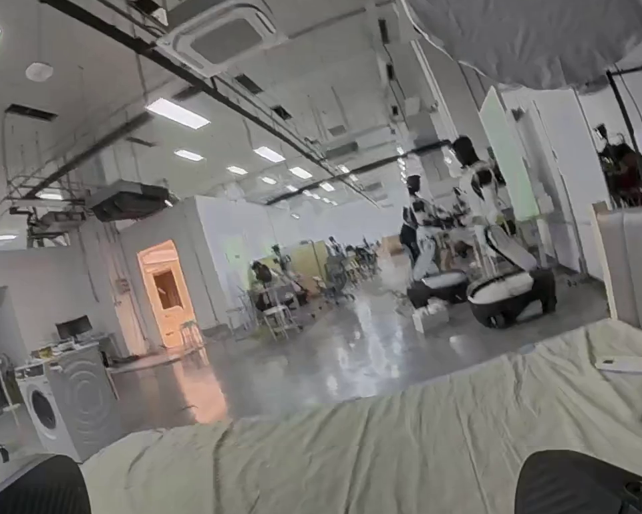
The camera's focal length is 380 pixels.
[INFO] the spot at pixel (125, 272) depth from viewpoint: 8.0 metres
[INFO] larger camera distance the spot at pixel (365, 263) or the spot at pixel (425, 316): The spot at pixel (365, 263)
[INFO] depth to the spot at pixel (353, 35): 6.9 metres
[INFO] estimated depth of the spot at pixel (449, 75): 5.8 metres
